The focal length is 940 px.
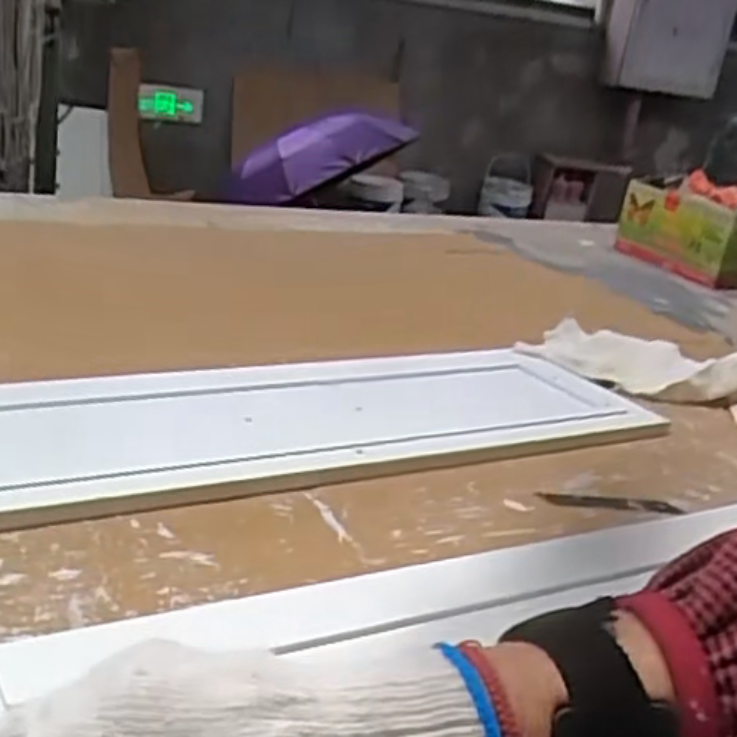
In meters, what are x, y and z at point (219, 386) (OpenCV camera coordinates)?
(-0.116, 0.014, 0.717)

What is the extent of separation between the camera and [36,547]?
0.480 metres

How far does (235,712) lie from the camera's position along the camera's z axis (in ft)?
0.708

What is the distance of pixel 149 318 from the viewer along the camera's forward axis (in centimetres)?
130.5

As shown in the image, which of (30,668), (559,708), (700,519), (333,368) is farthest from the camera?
(333,368)

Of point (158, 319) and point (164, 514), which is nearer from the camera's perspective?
point (164, 514)

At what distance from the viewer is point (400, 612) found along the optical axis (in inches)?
18.85

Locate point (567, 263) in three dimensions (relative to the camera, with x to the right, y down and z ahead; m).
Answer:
(0.308, -0.162, 1.523)

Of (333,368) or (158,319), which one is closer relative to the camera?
(333,368)

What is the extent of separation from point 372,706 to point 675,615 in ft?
0.303

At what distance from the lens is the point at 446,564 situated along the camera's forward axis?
1.687 ft

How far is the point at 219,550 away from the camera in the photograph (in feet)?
1.678

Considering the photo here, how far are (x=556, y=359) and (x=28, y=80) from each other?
3.236 ft

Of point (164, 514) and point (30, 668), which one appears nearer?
point (30, 668)

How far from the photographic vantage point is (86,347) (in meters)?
1.248

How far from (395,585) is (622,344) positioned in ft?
1.999

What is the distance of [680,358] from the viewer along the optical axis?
1.003 m

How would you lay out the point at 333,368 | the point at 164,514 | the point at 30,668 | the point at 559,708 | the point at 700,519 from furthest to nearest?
1. the point at 333,368
2. the point at 700,519
3. the point at 164,514
4. the point at 30,668
5. the point at 559,708

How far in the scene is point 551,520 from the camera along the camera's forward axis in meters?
0.612

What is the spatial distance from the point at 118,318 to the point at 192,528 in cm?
78.6

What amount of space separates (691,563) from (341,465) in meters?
0.350

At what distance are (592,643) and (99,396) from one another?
0.477 meters

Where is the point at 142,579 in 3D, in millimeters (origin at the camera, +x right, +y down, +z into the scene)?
(-117, 110, 473)
